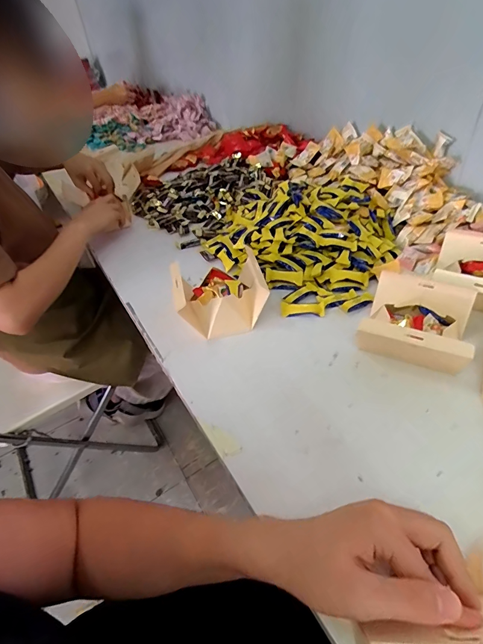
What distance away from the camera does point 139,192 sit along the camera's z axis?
3.238 feet

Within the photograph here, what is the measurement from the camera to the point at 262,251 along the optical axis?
2.228ft

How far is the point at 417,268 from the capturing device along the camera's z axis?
24.52 inches

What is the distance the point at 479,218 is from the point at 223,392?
22.69 inches

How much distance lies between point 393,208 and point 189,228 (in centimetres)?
43.7

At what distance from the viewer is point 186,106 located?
1.507 metres

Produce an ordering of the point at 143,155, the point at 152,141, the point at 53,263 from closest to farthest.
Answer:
the point at 53,263 → the point at 143,155 → the point at 152,141

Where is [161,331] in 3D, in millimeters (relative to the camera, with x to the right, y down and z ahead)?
(-125, 15, 561)

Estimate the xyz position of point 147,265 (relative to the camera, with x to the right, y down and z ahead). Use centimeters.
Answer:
(-19.7, -12.0, 76.0)

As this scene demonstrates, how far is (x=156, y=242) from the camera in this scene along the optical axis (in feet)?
2.667

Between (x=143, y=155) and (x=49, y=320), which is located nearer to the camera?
(x=49, y=320)

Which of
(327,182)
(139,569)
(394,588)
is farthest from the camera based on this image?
(327,182)

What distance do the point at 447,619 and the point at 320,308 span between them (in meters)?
0.405

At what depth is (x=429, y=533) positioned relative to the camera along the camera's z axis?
0.284 m

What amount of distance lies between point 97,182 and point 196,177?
0.826ft

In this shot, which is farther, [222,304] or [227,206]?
[227,206]

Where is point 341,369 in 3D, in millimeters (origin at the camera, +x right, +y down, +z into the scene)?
(136, 65, 490)

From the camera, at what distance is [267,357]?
505 millimetres

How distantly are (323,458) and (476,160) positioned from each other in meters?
0.672

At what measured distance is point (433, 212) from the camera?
2.285 feet

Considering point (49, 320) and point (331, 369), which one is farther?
point (49, 320)

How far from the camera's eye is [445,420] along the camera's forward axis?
41.8 centimetres

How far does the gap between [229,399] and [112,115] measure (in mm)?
1693
